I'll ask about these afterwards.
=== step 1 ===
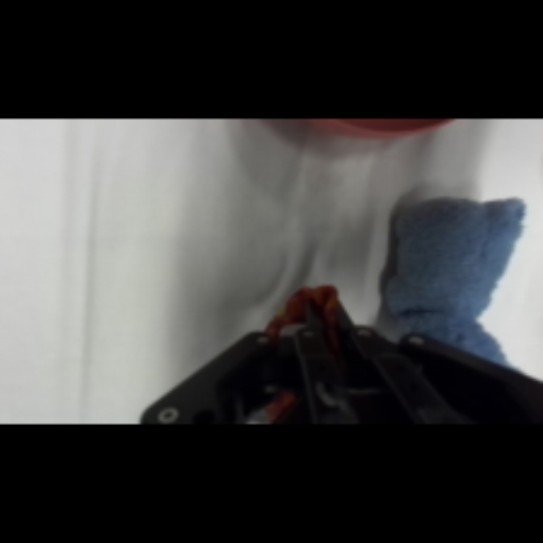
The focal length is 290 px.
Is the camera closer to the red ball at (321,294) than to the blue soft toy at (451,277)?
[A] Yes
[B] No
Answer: [A] Yes
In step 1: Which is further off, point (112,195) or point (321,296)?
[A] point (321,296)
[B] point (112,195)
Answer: [B] point (112,195)
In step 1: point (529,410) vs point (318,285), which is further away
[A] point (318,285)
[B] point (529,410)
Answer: [A] point (318,285)
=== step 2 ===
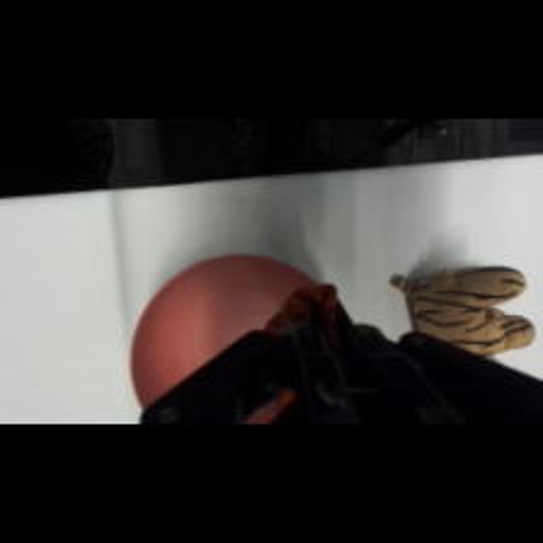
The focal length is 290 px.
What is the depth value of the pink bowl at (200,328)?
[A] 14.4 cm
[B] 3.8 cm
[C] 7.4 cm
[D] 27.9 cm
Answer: [D] 27.9 cm
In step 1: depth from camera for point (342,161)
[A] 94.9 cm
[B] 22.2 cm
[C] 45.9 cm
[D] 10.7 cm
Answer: [B] 22.2 cm
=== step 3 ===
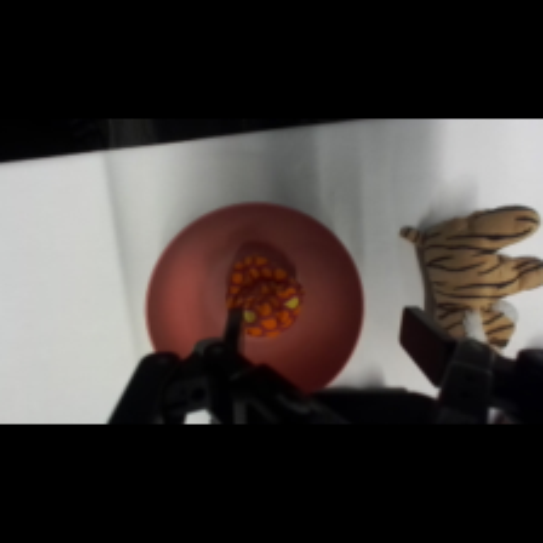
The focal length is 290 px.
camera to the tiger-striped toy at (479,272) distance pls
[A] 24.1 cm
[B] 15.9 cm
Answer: [A] 24.1 cm
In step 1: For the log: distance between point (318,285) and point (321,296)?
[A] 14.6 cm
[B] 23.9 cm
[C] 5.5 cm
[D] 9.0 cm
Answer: [D] 9.0 cm
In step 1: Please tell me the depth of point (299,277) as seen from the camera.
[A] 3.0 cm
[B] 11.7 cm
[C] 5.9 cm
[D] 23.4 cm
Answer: [D] 23.4 cm
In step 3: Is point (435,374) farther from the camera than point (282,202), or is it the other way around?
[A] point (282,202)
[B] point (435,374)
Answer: [A] point (282,202)
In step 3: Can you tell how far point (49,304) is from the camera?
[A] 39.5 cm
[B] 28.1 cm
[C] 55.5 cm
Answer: [B] 28.1 cm
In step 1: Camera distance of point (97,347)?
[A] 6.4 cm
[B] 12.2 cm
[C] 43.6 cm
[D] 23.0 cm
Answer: [D] 23.0 cm
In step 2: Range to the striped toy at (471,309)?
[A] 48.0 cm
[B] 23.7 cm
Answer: [B] 23.7 cm
